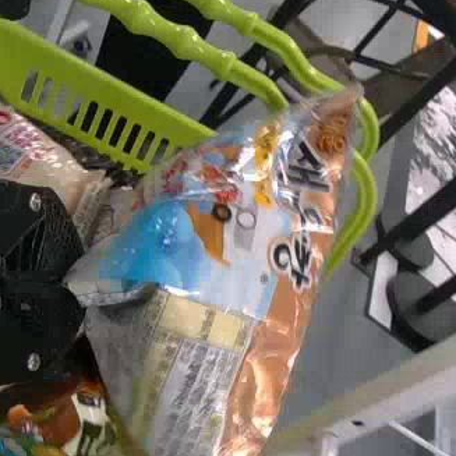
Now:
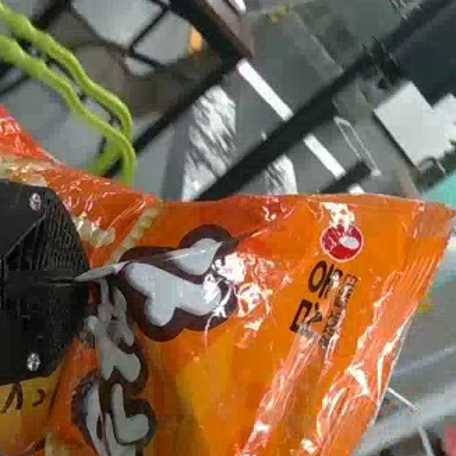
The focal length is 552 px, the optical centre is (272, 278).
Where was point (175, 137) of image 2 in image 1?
[397, 142]
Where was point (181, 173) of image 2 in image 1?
[406, 180]
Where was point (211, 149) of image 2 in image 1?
[436, 153]
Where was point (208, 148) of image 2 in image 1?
[433, 151]
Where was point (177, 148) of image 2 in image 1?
[400, 154]
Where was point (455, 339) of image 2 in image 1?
out of view
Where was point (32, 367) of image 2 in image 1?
on the gripper
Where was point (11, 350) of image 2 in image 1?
on the gripper
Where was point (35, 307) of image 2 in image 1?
on the gripper
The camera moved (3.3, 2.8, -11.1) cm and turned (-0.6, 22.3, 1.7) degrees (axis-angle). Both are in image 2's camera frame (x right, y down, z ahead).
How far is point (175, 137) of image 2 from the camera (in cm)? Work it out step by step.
Match in image 1: (397, 142)
Lens distortion: small
With the camera's turn undone = (397, 142) rotated by (0.6, -22.3, -1.7) degrees = (175, 137)
Shift in x = 175 - 175 = 0 px, too small to triangulate
Depth by eye ≈ 298.2 cm
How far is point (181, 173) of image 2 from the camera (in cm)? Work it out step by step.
Match in image 1: (406, 180)
Lens distortion: small
With the camera's turn undone = (406, 180) rotated by (0.6, -22.3, -1.7) degrees = (185, 175)
Shift in x = 185 - 181 = 4 px, too small to triangulate
Depth by eye ≈ 279.8 cm
